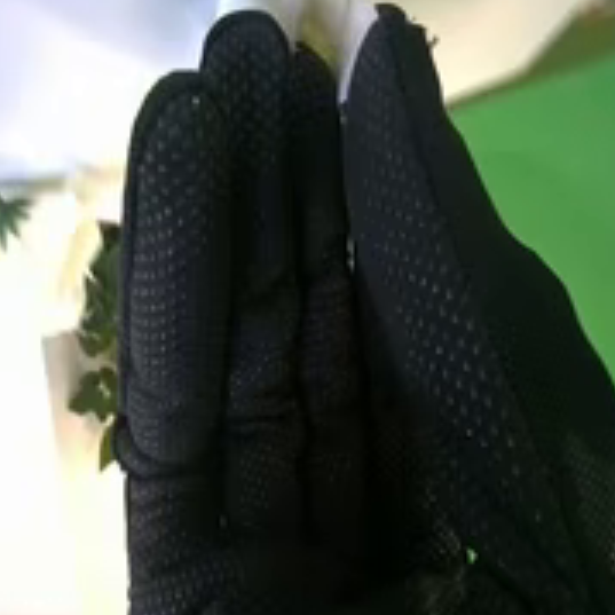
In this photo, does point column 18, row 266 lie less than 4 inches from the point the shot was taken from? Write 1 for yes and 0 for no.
0
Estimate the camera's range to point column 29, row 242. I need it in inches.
6.4 inches
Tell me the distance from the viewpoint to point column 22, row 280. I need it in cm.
16.1 centimeters
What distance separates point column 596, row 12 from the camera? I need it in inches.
7.3 inches
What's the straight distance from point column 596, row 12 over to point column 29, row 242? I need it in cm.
26.3 centimeters
